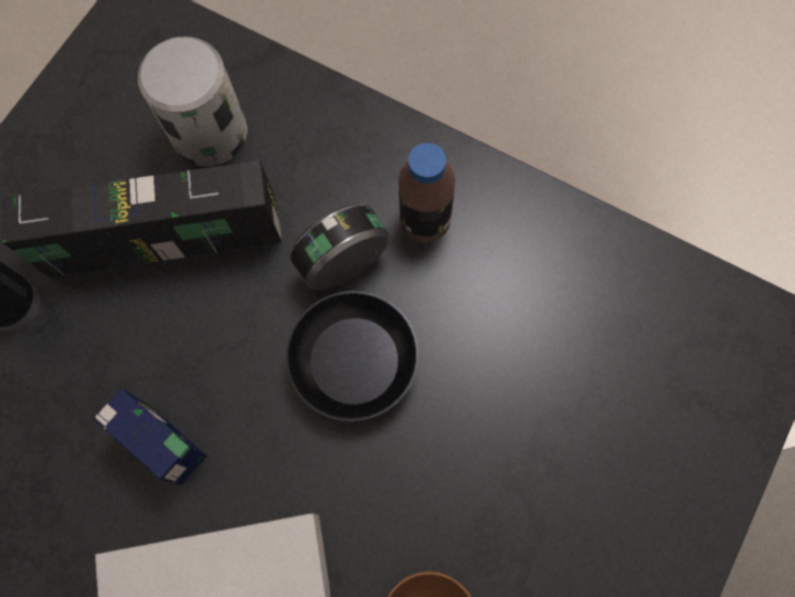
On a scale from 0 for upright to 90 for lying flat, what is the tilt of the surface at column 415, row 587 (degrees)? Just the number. 90
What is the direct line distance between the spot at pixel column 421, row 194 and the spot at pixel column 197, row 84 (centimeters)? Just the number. 21
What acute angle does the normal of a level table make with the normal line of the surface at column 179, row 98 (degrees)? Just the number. 1
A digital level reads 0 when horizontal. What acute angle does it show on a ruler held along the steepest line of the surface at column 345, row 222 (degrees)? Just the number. 14
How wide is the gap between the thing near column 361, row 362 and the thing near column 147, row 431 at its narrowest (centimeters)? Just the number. 9
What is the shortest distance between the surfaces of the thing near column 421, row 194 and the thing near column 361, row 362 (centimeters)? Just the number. 7
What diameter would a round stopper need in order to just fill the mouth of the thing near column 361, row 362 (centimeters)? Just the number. 11
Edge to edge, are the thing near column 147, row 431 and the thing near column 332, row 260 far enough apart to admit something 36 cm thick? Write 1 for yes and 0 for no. 0
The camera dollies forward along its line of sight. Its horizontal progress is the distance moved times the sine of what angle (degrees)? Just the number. 17
